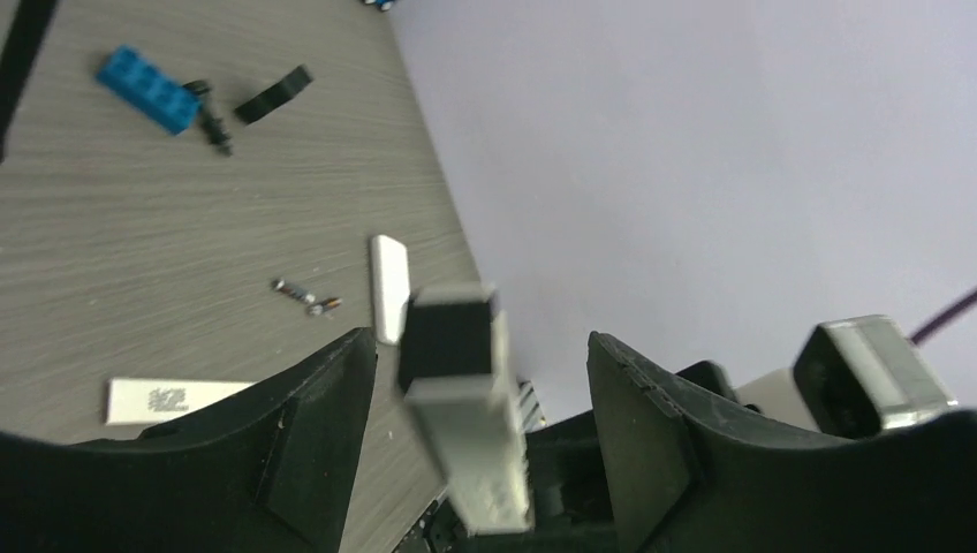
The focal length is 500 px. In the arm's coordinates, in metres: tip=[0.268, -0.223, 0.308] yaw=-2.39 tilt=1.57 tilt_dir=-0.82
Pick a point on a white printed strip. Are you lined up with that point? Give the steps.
White printed strip: at (148, 400)
Going straight down, the gripper lands at: (16, 496)
Error right in the image ≈ 0.037 m
Error up in the image ≈ 0.071 m
Image right, in the arm's axes = (cos(yaw), sin(yaw)) = (cos(-2.39), sin(-2.39)) = (-0.731, -0.683)
Image up, in the arm's axes = (-sin(yaw), cos(yaw)) = (0.683, -0.731)
Move = error right × image right + error up × image up = 0.037 × (-0.731, -0.683) + 0.071 × (0.683, -0.731) = (0.021, -0.077) m
New position = tip + move = (0.268, -0.223) + (0.021, -0.077) = (0.289, -0.300) m
Length of the move = √(0.021² + (-0.077)²) = 0.080 m
Lined up (within 0.02 m)? 0.080 ≥ 0.02, so no
